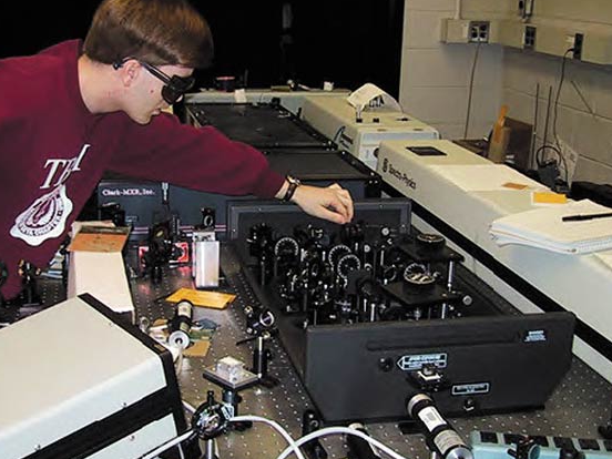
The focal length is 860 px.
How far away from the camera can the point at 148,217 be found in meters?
2.34

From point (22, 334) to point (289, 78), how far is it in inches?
136

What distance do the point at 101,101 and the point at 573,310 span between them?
1.01m

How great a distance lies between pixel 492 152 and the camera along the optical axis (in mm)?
4084

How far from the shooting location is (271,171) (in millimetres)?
2081

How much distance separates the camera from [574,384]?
1.68 metres

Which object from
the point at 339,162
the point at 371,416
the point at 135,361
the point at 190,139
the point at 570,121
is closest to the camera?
the point at 135,361

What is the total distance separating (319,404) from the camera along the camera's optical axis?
1416 millimetres

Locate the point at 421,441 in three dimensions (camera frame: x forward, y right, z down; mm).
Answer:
(1459, 192, 353)

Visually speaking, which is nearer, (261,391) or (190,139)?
(261,391)

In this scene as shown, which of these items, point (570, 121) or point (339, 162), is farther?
point (570, 121)

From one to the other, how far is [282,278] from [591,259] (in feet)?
2.09

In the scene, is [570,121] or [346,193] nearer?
[346,193]

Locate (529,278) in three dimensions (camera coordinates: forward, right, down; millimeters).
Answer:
(1875, 476, 105)

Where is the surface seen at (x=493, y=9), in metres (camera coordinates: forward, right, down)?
(4.77, 1.03, -1.21)

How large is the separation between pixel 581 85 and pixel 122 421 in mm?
3470

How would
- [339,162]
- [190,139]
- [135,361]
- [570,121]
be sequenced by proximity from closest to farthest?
[135,361] → [190,139] → [339,162] → [570,121]

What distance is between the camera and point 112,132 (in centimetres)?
178

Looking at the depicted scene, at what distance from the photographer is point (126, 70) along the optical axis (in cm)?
155

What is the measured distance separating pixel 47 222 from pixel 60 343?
534mm

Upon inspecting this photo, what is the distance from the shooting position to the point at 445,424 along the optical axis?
1272mm

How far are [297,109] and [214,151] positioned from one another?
1799mm

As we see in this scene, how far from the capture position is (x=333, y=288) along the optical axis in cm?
181
